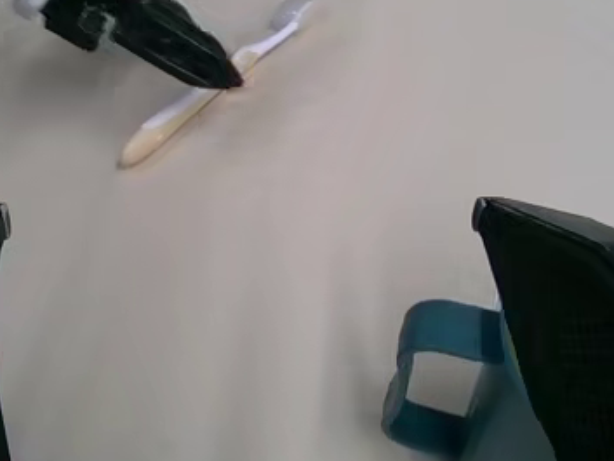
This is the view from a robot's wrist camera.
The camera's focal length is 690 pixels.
Q: How far back from the point at (x=543, y=214) is the point at (x=204, y=320) along the optical axis?
Options: 0.22m | 0.10m | 0.05m | 0.47m
A: 0.22m
Q: Give the depth of the point at (x=348, y=423) relative to the camera.
Options: 0.14m | 0.58m | 0.29m
A: 0.29m
Q: From this vantage point, how far off is the point at (x=263, y=228)?
Options: 0.18m | 0.09m | 0.35m | 0.05m
A: 0.35m
Q: Looking at this photo, what's the depth of the point at (x=148, y=39)?
Options: 0.23m | 0.34m | 0.50m
A: 0.34m
